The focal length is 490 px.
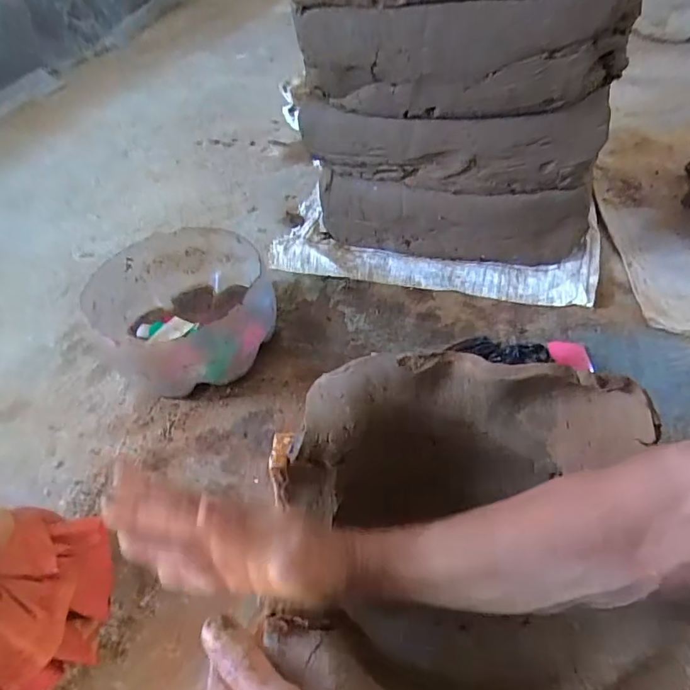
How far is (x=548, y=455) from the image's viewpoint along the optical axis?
0.464 m

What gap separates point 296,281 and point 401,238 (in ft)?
0.614

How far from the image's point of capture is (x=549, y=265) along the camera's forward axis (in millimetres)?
762

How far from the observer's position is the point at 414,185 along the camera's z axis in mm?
720

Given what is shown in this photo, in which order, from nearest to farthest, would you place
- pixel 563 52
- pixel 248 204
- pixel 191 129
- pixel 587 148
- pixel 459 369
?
1. pixel 459 369
2. pixel 563 52
3. pixel 587 148
4. pixel 248 204
5. pixel 191 129

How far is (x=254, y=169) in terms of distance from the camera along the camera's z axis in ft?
3.713

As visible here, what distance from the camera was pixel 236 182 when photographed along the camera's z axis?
111.7 centimetres

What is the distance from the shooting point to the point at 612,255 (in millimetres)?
757

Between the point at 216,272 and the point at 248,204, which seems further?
the point at 248,204

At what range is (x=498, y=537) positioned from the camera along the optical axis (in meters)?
0.334

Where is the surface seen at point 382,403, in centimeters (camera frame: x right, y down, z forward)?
(3.5, 5.4, 45.7)

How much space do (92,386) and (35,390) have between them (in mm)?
92

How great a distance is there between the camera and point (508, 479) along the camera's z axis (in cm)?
48.2

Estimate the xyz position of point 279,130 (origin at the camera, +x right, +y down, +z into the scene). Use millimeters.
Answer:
(-176, -578, 1320)

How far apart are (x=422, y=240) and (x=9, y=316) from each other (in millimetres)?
706

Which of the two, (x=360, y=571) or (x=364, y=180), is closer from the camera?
(x=360, y=571)

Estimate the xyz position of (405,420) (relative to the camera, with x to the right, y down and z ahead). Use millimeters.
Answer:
(57, 72, 467)

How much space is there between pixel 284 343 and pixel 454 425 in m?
0.331

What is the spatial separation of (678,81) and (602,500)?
1397mm

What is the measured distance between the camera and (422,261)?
0.806 metres

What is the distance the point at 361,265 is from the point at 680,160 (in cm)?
66.3

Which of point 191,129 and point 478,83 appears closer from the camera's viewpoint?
point 478,83

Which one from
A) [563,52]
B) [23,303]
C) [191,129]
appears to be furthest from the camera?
[191,129]
